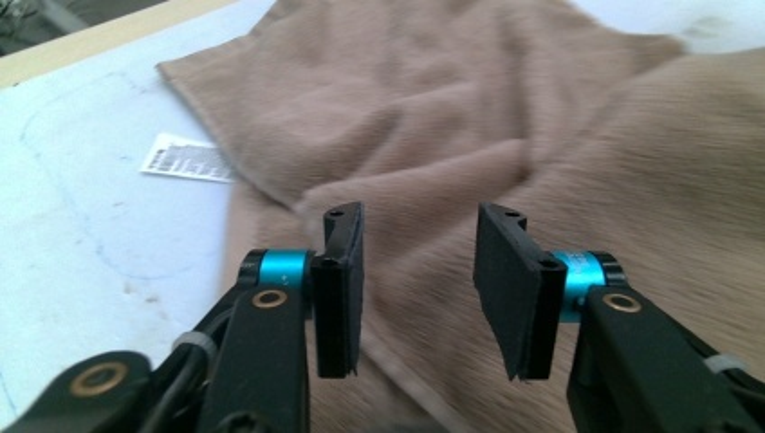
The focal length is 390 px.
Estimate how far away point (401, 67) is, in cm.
28.6
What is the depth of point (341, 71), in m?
0.286
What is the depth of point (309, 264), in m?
0.084
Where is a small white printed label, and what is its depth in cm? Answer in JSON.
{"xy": [184, 159], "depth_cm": 23.3}
